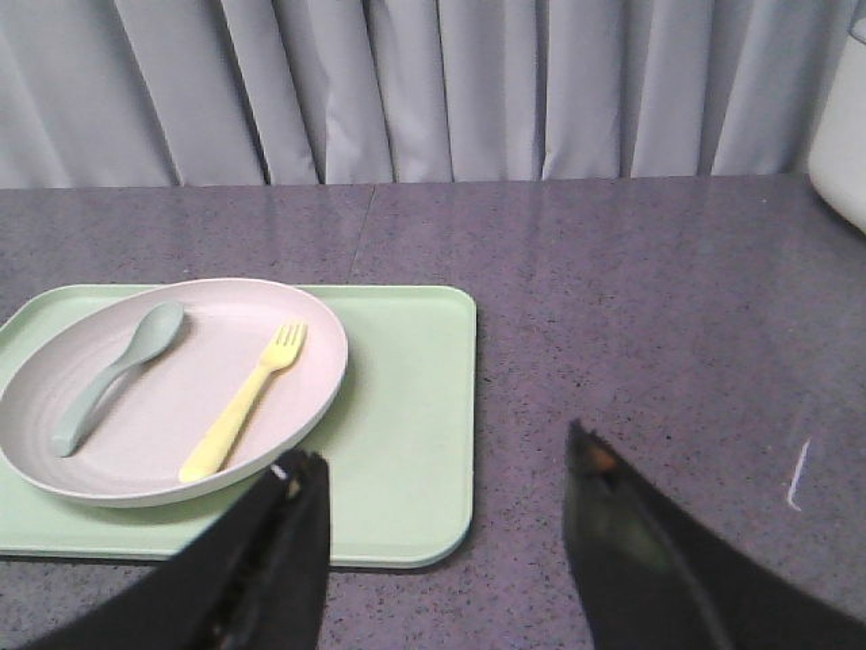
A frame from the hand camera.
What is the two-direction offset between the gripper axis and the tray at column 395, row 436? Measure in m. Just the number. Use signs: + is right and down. -0.026, 0.156
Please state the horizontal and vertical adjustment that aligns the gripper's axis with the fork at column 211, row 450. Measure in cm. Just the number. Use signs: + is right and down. -13.9, 15.6
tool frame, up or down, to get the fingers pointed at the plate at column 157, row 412 down
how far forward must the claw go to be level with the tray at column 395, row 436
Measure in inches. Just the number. 10.8
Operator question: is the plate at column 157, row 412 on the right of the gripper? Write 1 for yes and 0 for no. 0
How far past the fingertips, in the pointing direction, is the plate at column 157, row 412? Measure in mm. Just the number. 303
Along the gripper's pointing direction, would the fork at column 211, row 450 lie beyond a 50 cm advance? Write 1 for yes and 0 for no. 0
